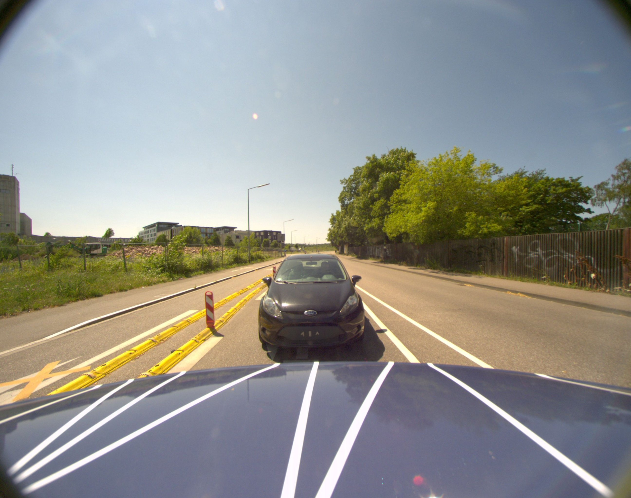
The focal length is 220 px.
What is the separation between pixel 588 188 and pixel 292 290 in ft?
214

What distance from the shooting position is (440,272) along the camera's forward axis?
1473 cm

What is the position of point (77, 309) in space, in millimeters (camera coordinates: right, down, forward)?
(-6920, 1680, 6401)

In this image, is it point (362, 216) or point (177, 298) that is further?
point (362, 216)

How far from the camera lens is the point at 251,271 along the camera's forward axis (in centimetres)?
1742

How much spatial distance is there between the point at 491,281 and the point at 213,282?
44.6 ft

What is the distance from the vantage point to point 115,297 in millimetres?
7998

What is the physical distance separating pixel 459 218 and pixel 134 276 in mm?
19074

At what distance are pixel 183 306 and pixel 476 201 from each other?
15550mm

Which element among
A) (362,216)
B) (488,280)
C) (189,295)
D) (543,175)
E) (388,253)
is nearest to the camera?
(189,295)

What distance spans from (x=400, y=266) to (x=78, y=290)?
19867 mm

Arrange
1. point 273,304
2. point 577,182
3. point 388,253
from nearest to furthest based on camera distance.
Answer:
point 273,304 → point 388,253 → point 577,182

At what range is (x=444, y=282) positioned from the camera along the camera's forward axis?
11628 mm

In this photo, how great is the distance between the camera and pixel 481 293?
8572mm

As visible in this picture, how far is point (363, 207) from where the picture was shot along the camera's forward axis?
2430 cm

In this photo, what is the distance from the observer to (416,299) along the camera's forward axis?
7.35 metres

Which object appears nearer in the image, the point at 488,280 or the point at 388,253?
the point at 488,280

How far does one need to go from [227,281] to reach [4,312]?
296 inches

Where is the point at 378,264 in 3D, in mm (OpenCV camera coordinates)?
(6167, 1333, 22113)

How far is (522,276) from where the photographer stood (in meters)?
10.1

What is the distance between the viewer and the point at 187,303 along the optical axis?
7.39m

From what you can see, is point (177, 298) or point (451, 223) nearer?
point (177, 298)

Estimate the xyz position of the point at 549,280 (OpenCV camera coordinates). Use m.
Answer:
(9.43, 1.18, 8.96)
